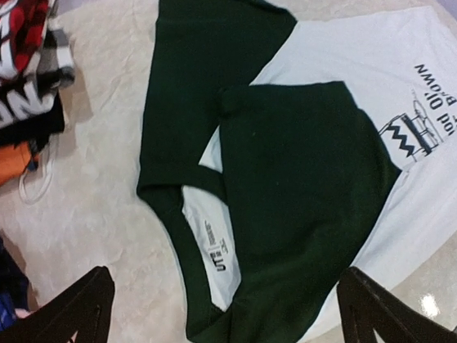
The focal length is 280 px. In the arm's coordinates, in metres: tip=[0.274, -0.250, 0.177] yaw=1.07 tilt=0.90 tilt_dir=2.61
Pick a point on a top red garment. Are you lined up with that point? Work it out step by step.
Top red garment: pixel (3, 15)
Spot straight below the gripper: (218, 278)
Gap right in the picture ≈ -0.212 m
Gap up in the picture ≈ 0.198 m
Picture right, in the arm's axes = (cos(yaw), sin(yaw)) = (cos(1.07), sin(1.07)) = (0.480, 0.877)
Picture up, in the arm's axes = (-sin(yaw), cos(yaw)) = (-0.877, 0.480)
Move = gap right × picture right + gap up × picture up = -0.212 × (0.480, 0.877) + 0.198 × (-0.877, 0.480) = (-0.275, -0.091) m
Target = tip + move = (0.274, -0.250) + (-0.275, -0.091) = (-0.001, -0.341) m
Length of the move = √((-0.275)² + (-0.091)²) = 0.290 m
Lined up (within 0.02 m)? 0.290 ≥ 0.02, so no
